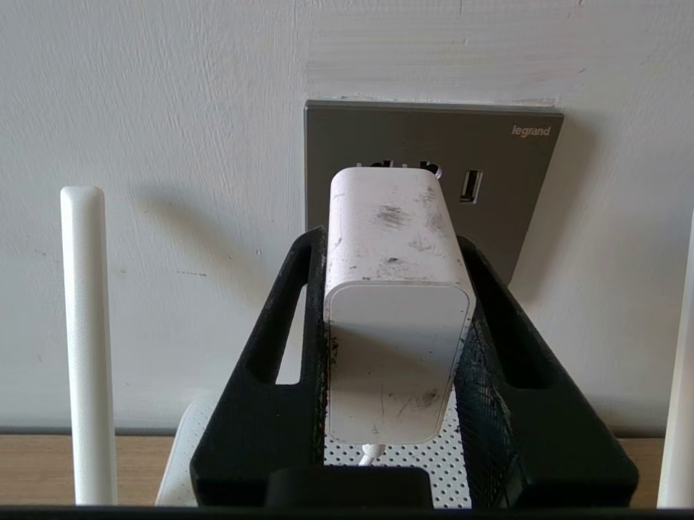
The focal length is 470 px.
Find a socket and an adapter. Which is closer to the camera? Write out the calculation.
Socket: pixel (510, 188), depth: about 16.8 cm
Adapter: pixel (395, 304), depth: about 9.5 cm
Compare the depths: 9.5 < 16.8
Answer: adapter
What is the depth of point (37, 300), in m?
0.207
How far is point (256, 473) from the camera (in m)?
0.067
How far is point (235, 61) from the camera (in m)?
0.148
